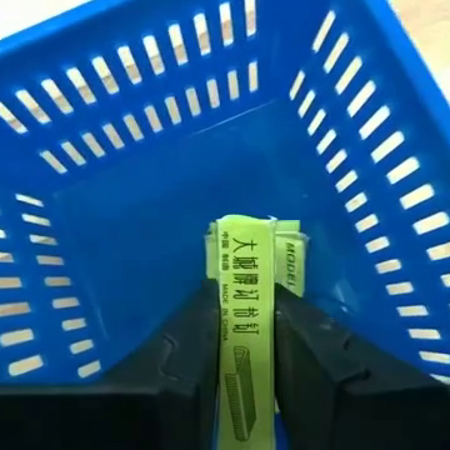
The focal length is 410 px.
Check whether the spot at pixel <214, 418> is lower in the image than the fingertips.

Yes.

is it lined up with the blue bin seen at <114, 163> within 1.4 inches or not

No.

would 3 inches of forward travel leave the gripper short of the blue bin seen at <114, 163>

No.

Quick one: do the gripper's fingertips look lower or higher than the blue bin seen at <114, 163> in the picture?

Lower.

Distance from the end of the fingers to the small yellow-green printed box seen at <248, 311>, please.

Approx. 0.7 inches.

